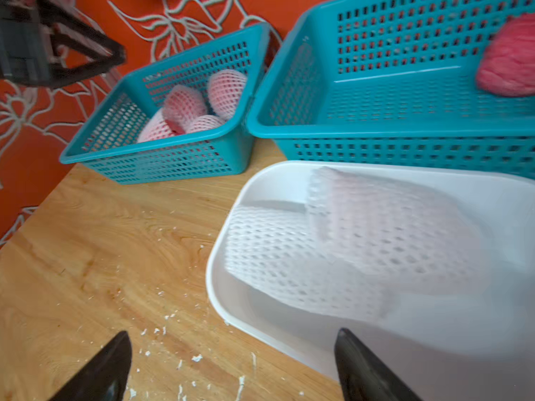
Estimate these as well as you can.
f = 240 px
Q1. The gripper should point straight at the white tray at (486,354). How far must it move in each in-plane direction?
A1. 0.179 m right, then 0.076 m down

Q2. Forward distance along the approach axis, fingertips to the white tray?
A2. 0.047 m

